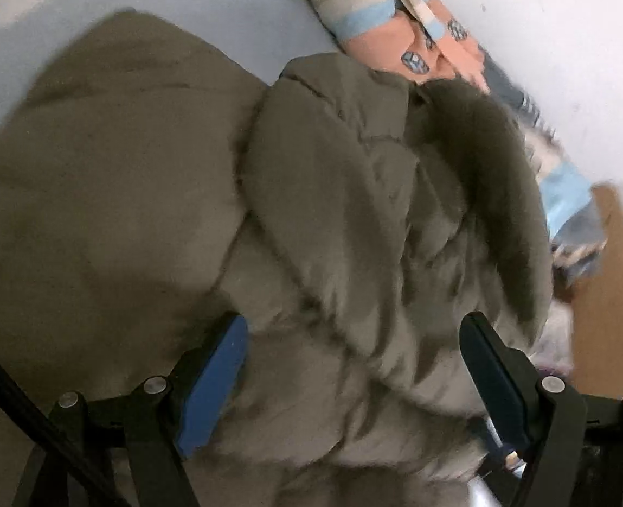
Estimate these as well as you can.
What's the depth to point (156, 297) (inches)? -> 4.3 in
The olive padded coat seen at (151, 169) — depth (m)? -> 0.110 m
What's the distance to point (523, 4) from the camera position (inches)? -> 21.9 in
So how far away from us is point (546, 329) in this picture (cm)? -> 66.4 cm
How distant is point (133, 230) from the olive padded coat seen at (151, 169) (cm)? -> 2.4 cm
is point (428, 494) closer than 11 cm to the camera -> No
